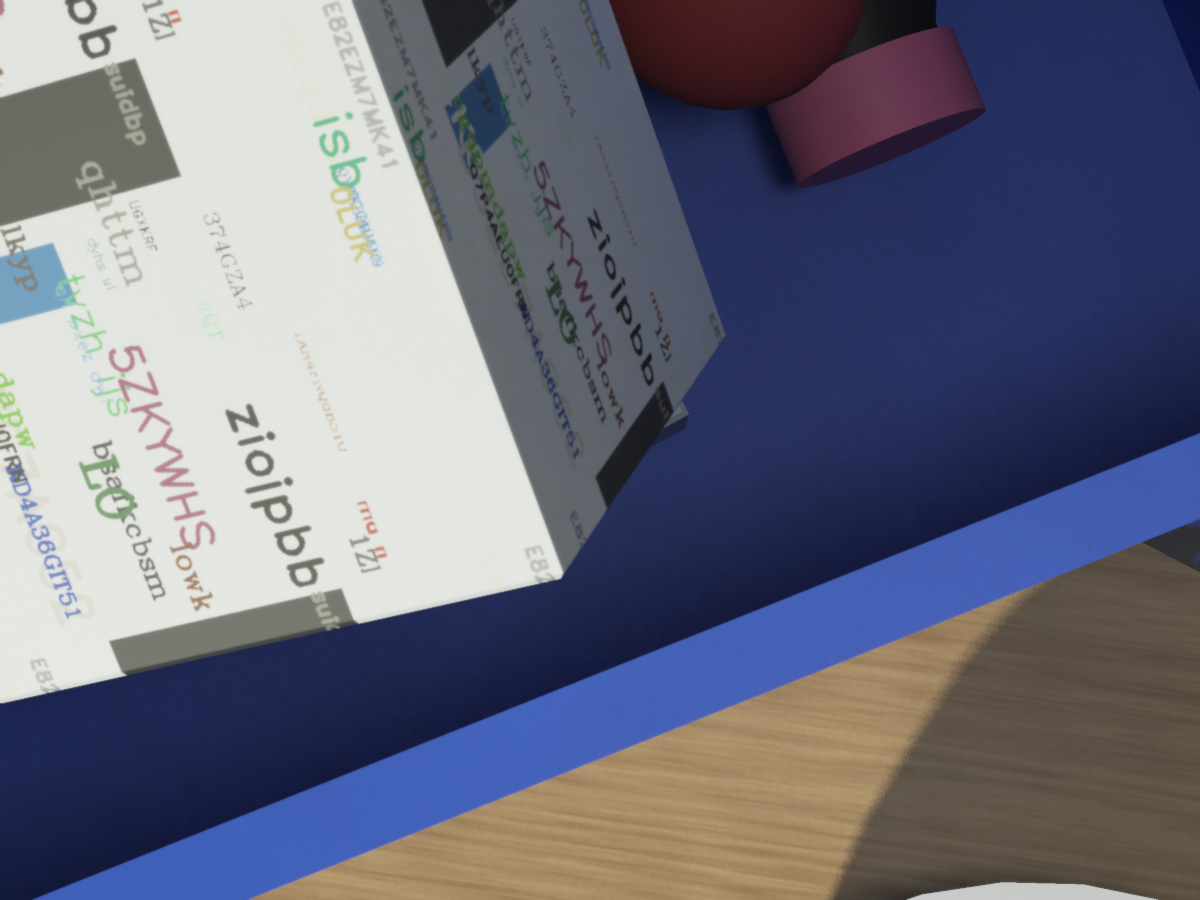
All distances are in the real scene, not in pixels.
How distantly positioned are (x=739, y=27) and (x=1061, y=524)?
0.384ft

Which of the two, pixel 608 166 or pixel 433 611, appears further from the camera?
pixel 433 611

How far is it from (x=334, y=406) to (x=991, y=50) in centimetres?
22.0

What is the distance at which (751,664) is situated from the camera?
418mm

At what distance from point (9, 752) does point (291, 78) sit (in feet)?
0.73

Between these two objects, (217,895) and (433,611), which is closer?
(217,895)

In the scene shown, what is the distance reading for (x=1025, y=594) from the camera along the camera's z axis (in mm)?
589

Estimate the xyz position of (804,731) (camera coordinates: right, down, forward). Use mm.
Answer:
(32, 43, 588)

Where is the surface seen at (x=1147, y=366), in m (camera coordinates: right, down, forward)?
(0.085, -0.013, 0.588)

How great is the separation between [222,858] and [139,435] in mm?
48

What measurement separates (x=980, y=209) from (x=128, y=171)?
223 mm

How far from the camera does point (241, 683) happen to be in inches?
23.03

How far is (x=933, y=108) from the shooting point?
551 mm

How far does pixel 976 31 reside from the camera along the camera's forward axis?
592 millimetres

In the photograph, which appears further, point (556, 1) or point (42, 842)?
point (42, 842)

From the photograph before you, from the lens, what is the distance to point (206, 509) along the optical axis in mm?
408

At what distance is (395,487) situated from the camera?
40.0 cm

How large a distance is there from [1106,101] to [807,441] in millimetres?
70

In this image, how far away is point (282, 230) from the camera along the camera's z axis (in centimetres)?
39.2

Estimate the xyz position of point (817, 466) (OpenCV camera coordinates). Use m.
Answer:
(0.034, 0.003, 0.587)

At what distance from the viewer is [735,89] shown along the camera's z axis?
1.706ft
